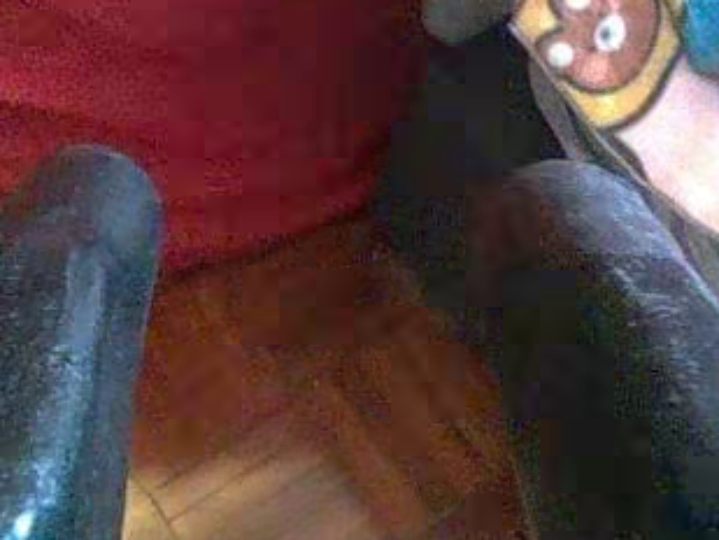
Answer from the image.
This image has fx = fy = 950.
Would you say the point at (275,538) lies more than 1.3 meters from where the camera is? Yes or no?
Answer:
No
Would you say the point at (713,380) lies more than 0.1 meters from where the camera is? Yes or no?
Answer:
No
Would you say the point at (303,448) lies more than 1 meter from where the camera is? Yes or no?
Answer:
No
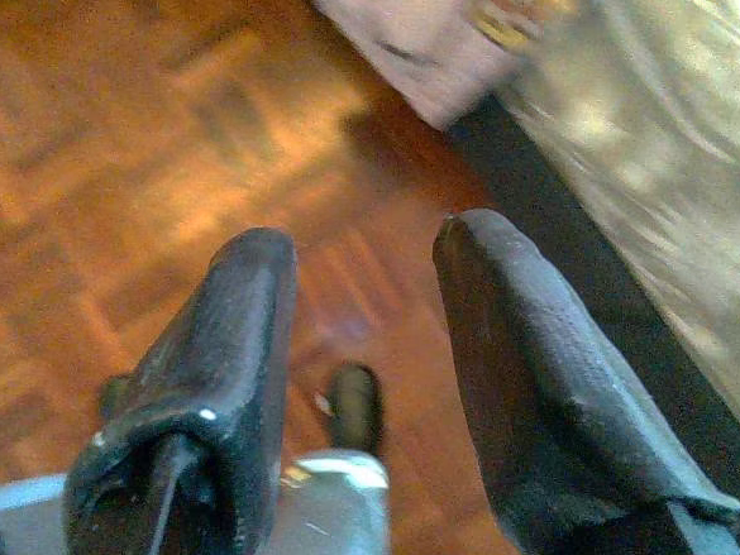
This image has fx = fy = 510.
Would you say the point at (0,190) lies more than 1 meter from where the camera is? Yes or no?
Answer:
No
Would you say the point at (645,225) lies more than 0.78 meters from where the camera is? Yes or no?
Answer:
No
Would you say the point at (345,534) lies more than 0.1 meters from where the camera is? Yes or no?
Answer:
Yes
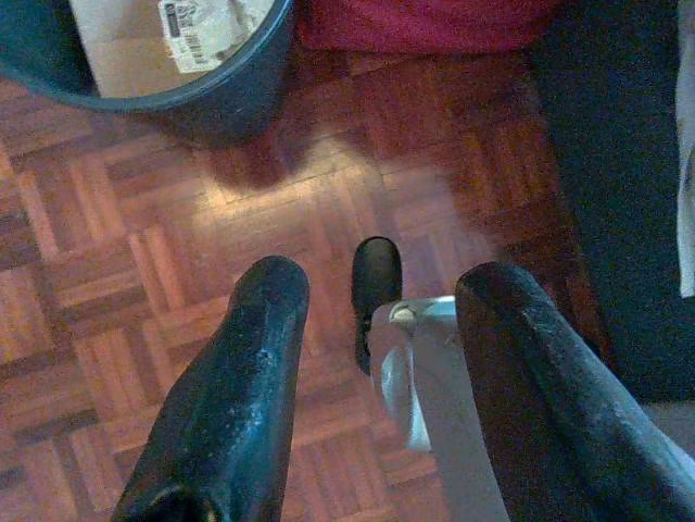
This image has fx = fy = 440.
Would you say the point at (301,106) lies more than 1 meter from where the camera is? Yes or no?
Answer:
No
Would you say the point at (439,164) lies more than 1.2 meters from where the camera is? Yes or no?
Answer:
No
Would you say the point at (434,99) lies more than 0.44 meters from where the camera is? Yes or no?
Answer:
Yes
